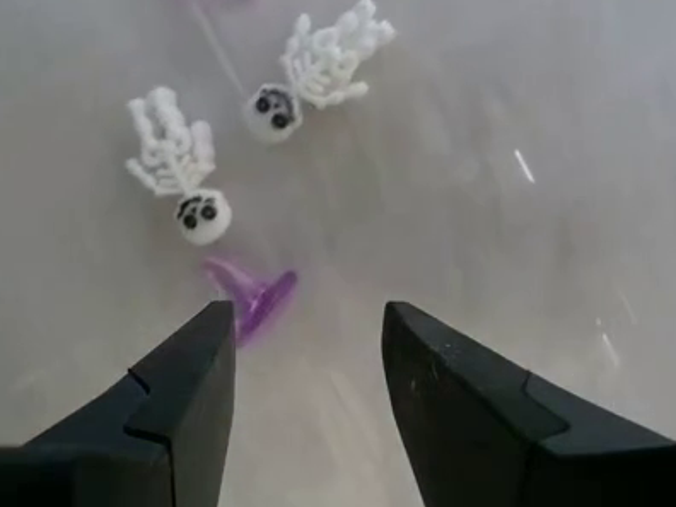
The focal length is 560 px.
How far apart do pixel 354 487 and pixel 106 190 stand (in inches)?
3.76

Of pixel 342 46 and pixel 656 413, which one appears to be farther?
pixel 656 413

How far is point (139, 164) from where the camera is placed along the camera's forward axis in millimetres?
117

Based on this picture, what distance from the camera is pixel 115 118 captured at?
0.123m

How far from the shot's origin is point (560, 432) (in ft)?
0.215

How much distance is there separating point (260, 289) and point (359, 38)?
0.060m

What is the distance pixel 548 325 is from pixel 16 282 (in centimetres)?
12.9

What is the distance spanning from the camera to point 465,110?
123 millimetres

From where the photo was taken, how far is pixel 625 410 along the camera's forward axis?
137mm

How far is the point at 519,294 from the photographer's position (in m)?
0.131

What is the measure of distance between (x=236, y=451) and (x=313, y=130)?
0.082 m

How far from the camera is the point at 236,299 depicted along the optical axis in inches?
5.16

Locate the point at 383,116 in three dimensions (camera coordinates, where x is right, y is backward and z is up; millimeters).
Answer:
(9, -123, 30)

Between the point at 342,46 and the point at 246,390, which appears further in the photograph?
the point at 246,390

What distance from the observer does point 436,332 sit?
9.5 cm

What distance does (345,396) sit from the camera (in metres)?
0.137

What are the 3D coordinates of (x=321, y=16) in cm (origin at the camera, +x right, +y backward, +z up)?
(-0.4, -11.9, 5.1)

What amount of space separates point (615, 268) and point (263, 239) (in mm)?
78

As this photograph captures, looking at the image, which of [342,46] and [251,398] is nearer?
[342,46]

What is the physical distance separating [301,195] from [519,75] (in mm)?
53

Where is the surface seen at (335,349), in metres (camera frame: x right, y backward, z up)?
(-0.001, -0.134, -0.023)
